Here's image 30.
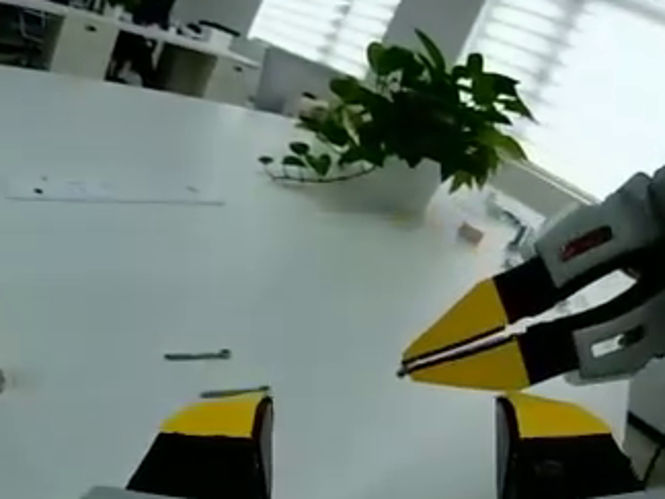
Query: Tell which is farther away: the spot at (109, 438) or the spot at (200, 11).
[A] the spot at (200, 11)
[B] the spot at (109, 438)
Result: A
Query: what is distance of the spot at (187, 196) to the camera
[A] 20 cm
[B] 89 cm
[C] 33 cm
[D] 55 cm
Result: D
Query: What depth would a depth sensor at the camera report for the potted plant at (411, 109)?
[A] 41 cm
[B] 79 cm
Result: B
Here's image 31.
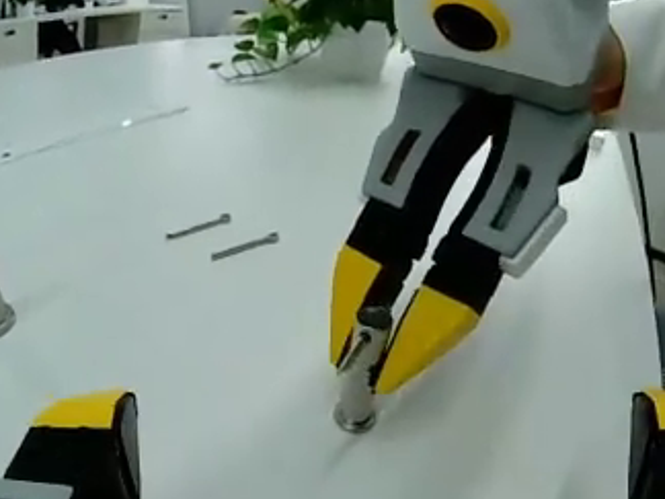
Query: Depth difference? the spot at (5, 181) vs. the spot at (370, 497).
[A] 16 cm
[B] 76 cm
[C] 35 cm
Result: A
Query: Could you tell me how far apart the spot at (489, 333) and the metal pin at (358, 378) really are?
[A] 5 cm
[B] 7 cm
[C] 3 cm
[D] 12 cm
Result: D
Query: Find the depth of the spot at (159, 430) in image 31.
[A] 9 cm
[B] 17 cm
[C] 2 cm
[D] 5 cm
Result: B
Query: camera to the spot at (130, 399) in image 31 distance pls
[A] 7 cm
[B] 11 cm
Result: B
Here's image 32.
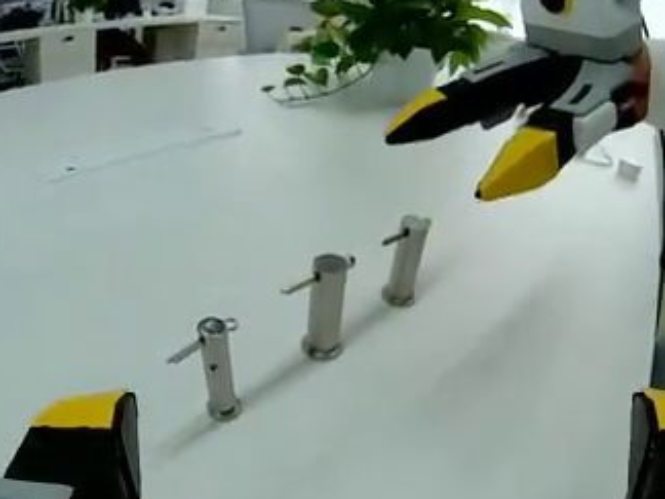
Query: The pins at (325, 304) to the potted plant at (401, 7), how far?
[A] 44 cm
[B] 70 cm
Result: B
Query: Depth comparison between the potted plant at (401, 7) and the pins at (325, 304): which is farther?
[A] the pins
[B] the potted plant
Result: B
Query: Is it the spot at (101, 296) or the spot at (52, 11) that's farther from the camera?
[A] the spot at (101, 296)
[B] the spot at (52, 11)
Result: B
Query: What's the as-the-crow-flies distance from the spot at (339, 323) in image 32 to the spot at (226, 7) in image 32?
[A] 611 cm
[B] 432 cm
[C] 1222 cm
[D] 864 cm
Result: B
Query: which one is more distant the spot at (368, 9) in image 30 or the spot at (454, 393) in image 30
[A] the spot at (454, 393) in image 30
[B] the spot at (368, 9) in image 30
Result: B
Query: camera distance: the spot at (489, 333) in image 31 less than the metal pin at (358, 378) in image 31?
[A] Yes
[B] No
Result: B
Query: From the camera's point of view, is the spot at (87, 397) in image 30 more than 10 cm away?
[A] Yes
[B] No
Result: A
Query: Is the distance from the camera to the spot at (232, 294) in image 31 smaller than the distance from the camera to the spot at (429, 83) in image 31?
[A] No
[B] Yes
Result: A
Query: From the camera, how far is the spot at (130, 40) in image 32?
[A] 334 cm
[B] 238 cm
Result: A
